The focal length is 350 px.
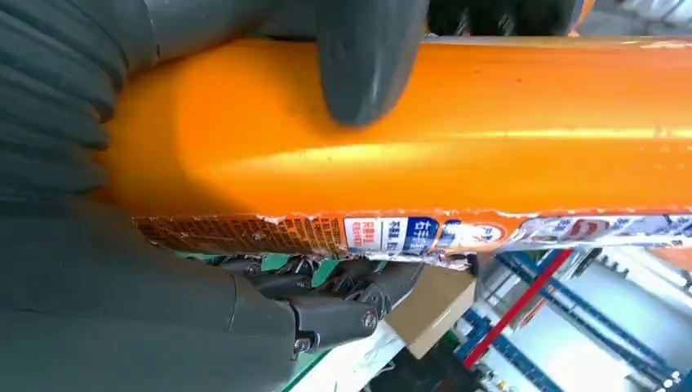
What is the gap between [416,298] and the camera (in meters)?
0.813

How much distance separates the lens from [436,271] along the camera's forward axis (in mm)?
838

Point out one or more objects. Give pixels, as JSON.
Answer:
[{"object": "bottle", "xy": [424, 140]}]
